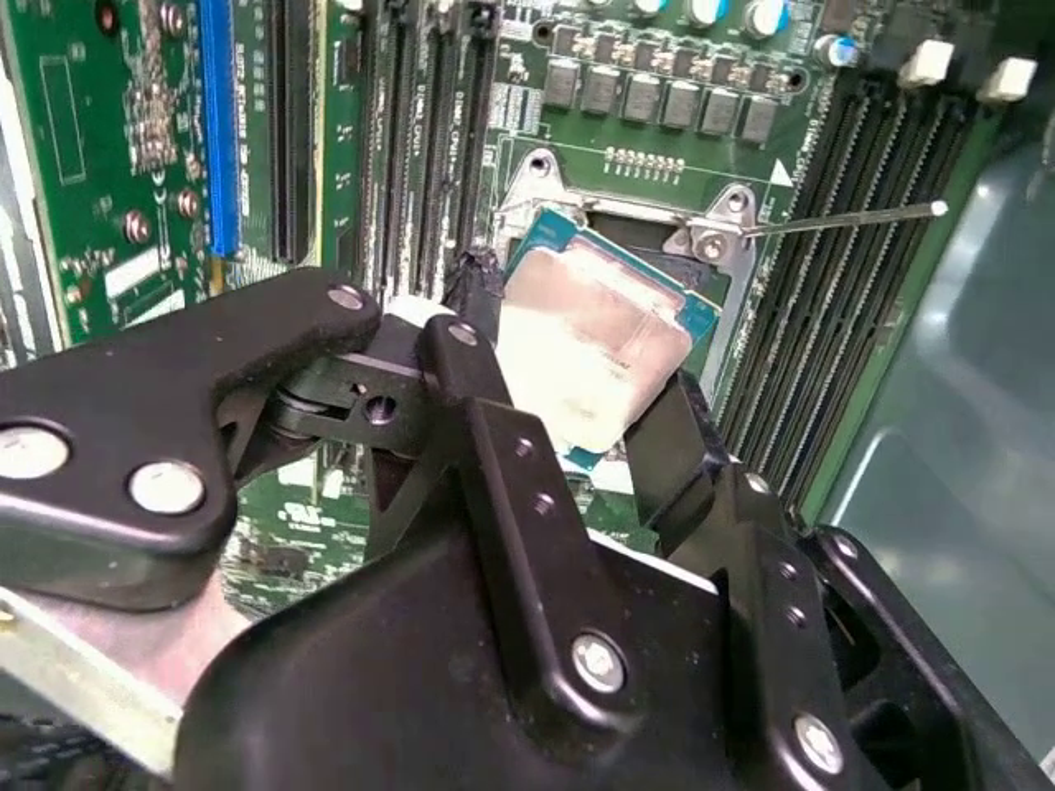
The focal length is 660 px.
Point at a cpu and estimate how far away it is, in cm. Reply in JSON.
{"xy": [597, 327], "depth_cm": 14.5}
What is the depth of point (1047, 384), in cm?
14.9
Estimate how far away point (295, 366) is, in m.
0.10
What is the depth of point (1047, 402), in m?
0.15
